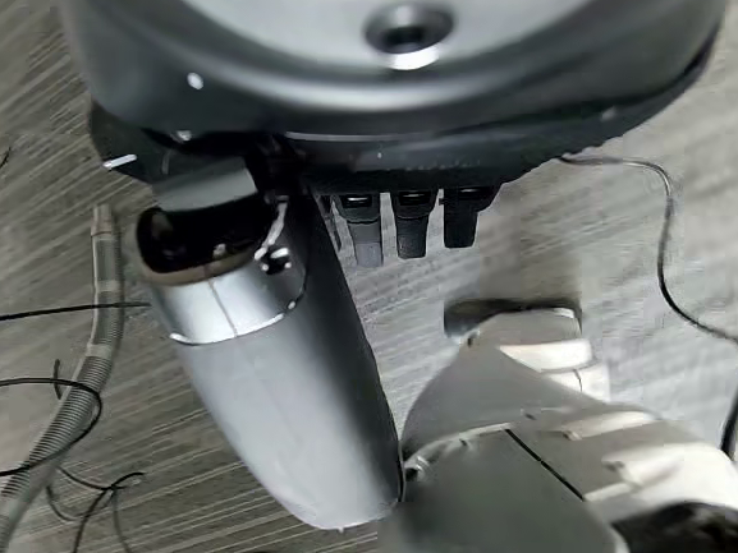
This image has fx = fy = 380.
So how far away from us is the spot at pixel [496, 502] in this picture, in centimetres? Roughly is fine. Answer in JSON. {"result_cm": 14}
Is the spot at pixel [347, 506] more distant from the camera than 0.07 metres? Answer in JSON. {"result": true}
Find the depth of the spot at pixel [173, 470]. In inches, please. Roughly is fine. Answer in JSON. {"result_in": 31}
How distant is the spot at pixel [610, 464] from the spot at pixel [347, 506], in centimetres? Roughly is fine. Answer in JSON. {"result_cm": 10}
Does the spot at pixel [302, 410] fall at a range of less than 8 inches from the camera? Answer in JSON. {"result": true}
